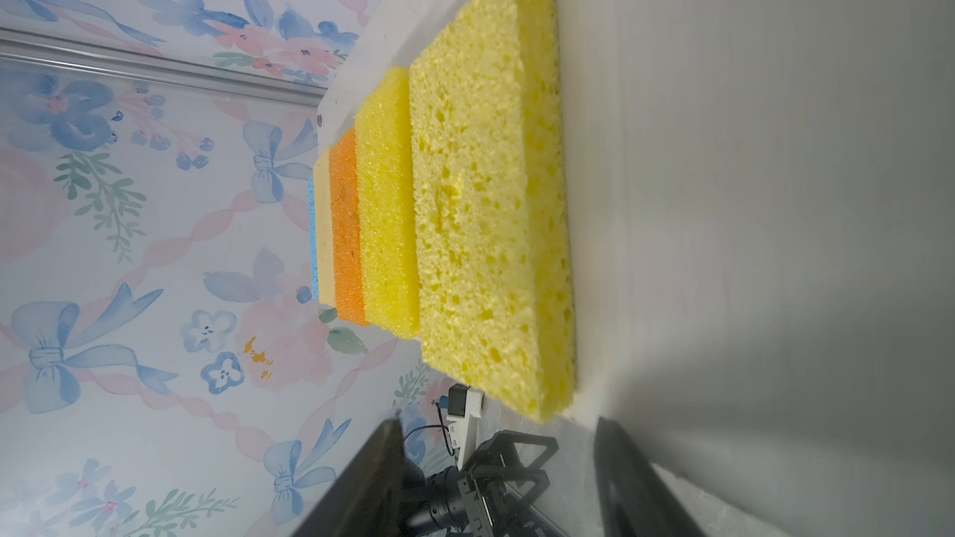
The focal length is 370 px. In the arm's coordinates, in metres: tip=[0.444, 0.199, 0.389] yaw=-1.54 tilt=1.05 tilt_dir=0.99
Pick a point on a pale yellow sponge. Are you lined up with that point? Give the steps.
Pale yellow sponge: at (483, 78)
Spot straight below the gripper: (565, 413)
Error right in the picture ≈ -0.013 m
Error up in the picture ≈ 0.094 m
Picture right, in the arm's axes = (cos(yaw), sin(yaw)) = (cos(-1.54), sin(-1.54)) = (0.031, -1.000)
Picture up, in the arm's axes = (-sin(yaw), cos(yaw)) = (1.000, 0.031)
Move = error right · picture right + error up · picture up = -0.013 · (0.031, -1.000) + 0.094 · (1.000, 0.031) = (0.094, 0.016) m
Target = tip + move = (0.444, 0.199) + (0.094, 0.016) = (0.538, 0.215) m
Length of the move = √(0.094² + 0.016²) = 0.095 m
Lined up (within 0.02 m)? 0.095 ≥ 0.02, so no
